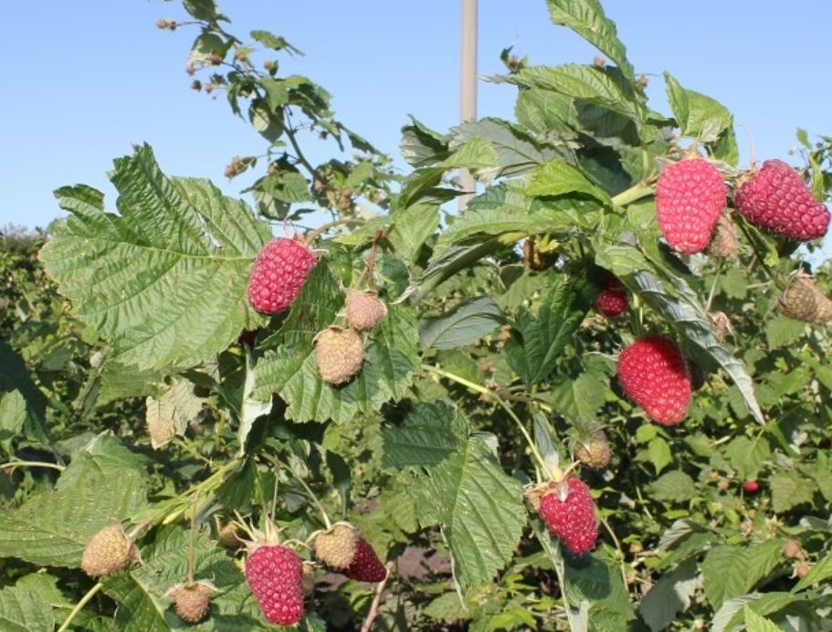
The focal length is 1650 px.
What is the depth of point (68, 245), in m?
0.50
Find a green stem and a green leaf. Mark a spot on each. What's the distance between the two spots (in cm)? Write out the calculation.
Green stem: at (496, 399), depth ≈ 55.1 cm
Green leaf: at (156, 264), depth ≈ 51.1 cm
Difference across the image ≈ 11.6 cm
Depth difference = 55.1 - 51.1 = 4.0 cm
Total distance = sqrt(difference across the image^2 + depth difference^2) = sqrt(11.6^2 + 4.0^2) = 12.3 cm
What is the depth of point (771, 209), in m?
0.48
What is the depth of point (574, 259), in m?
0.54
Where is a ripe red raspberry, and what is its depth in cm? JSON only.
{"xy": [689, 204], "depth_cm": 47.3}
